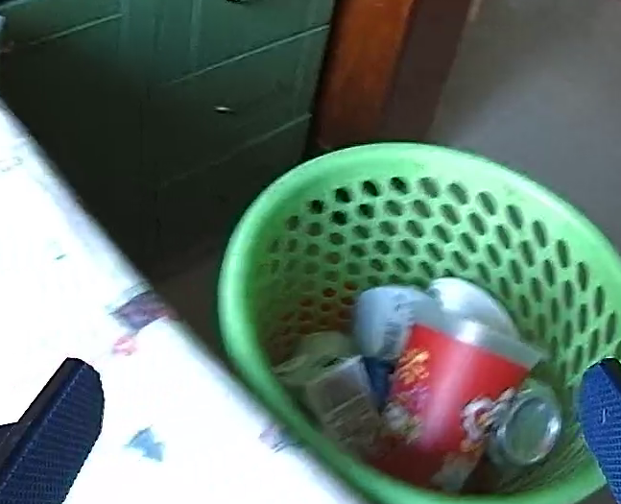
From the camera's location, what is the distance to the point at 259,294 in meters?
0.354

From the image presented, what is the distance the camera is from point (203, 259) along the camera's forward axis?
1223mm

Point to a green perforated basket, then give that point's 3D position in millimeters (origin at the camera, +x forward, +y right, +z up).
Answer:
(530,193), at (411, 160, 41)

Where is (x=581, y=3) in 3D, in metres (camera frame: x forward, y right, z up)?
(2.922, 1.546, 1.402)

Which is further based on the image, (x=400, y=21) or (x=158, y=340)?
(x=400, y=21)

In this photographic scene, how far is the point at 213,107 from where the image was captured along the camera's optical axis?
3.148 ft

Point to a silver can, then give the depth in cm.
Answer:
(530, 428), 35.2 cm

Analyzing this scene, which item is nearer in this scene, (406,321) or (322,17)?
(406,321)

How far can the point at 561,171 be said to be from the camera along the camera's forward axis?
1.774 meters

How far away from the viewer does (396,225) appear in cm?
45.1

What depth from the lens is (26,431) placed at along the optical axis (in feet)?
0.278

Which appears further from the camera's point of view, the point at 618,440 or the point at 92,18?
the point at 92,18

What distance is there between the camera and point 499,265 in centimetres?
45.5

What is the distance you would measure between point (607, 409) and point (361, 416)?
26.1 cm

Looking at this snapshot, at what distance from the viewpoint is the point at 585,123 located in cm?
201.4

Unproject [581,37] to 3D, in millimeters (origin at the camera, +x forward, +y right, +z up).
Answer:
(2562, 1330, 1036)

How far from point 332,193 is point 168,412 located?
21.0cm

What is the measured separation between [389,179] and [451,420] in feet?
0.604

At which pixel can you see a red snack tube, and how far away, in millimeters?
(453, 395), 309 millimeters

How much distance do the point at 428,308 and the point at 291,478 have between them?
0.226 meters
